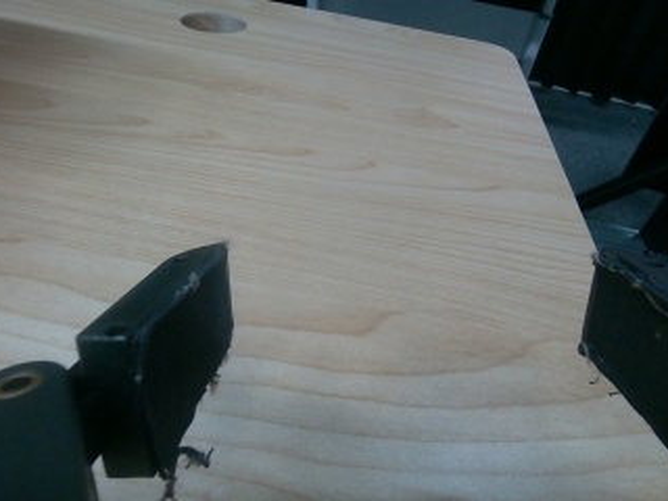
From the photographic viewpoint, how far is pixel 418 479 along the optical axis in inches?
4.73

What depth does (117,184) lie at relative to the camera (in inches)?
7.80

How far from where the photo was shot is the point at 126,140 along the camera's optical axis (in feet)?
0.73

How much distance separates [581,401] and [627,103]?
2392mm

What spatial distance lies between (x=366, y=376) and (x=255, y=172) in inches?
4.59

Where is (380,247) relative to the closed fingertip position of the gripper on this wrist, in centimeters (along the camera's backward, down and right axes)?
(-7.6, -0.8, 0.4)

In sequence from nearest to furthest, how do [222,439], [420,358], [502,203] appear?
1. [222,439]
2. [420,358]
3. [502,203]

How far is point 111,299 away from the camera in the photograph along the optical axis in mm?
153

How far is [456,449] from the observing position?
0.416 ft

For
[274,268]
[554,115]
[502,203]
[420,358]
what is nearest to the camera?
[420,358]

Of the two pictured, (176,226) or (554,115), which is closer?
(176,226)

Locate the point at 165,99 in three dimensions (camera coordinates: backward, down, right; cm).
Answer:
(-26.0, -8.5, -9.4)

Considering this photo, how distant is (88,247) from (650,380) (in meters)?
0.17

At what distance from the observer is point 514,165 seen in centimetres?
25.2

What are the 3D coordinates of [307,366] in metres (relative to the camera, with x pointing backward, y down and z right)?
(-0.142, 0.036, -0.008)

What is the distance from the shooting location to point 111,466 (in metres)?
0.07

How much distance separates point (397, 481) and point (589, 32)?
2185 mm

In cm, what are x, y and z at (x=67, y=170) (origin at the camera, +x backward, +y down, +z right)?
(-20.1, -3.5, -11.4)

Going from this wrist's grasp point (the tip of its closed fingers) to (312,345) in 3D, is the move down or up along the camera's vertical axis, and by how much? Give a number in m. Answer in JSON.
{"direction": "down", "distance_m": 0.024}

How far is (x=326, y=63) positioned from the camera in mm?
329

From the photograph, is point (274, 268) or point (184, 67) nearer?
point (274, 268)

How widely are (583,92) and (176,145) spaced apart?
2.26 metres

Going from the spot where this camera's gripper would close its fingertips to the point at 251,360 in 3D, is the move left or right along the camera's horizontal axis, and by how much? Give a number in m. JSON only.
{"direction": "left", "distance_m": 0.041}

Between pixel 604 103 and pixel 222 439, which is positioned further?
pixel 604 103

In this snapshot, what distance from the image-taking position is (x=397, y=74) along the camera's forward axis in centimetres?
33.2

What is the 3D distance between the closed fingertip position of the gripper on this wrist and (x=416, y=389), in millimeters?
48

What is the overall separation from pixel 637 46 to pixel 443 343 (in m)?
2.26
